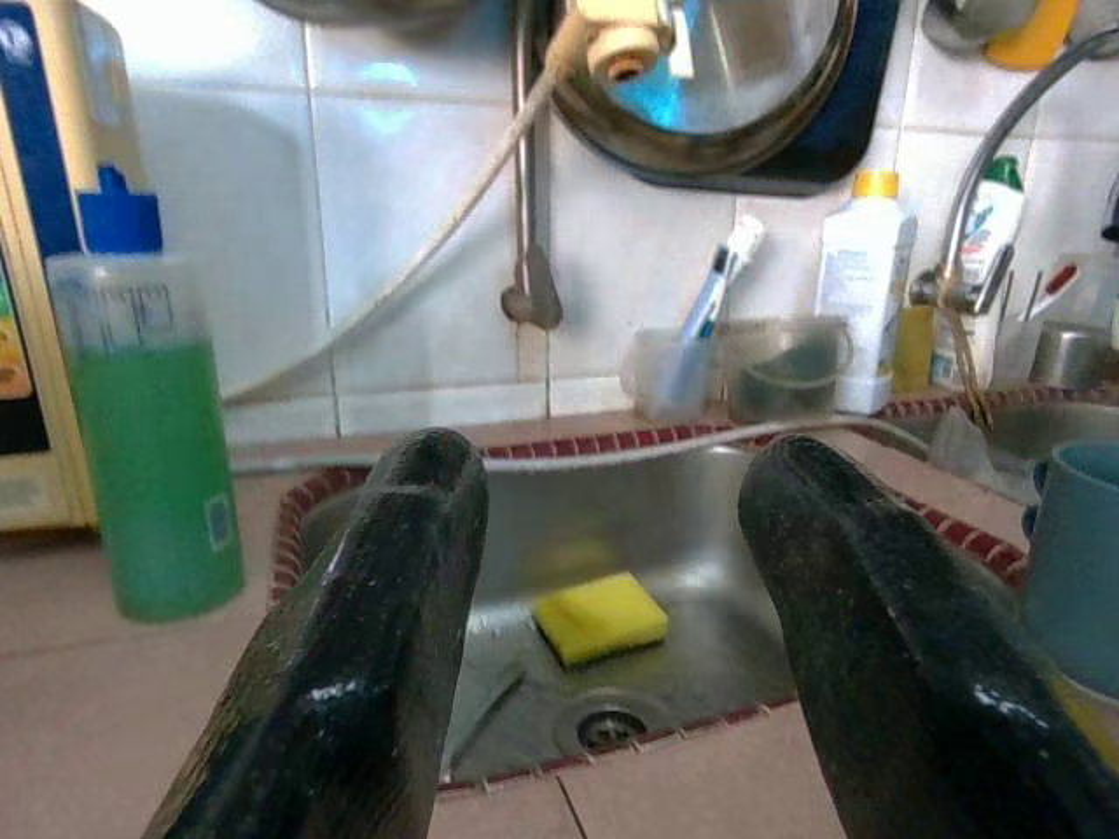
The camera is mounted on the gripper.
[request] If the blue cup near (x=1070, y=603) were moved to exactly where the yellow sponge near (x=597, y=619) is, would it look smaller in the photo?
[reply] Yes
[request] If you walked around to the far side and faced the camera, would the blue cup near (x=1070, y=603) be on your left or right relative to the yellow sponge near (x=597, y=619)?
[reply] Left
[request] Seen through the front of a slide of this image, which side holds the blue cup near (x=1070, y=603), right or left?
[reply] Right
